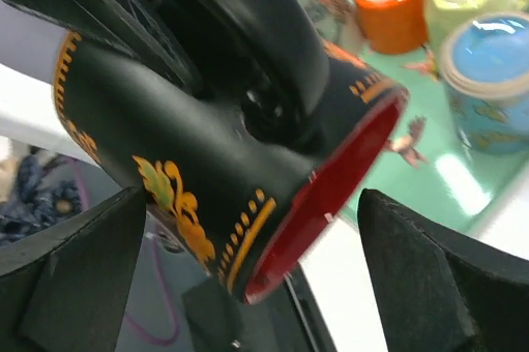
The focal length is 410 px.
To extend this photo's scene beyond the mug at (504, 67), continuing away from the gripper, should I add canvas on the right or left edge? Answer in JSON.
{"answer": "right"}
Nudging the mug sideways with fingers on its left side in the camera's view: away from the gripper or toward the gripper? Answer in JSON.
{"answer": "away from the gripper"}
